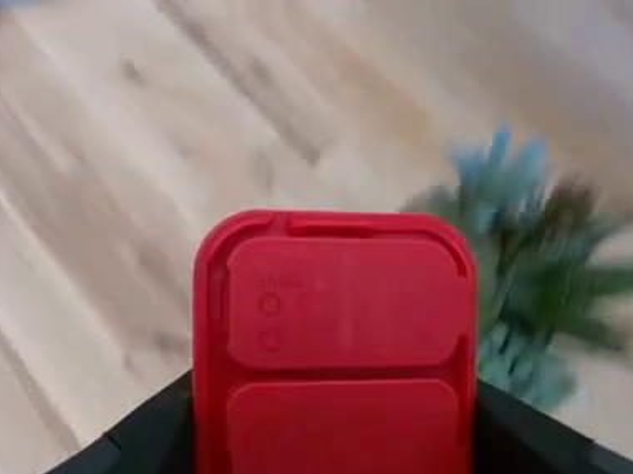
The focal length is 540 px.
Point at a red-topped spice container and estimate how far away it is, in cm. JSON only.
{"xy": [333, 390], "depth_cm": 8.5}
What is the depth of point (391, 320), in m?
0.087
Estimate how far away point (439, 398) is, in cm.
8.7
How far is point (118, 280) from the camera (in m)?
0.336
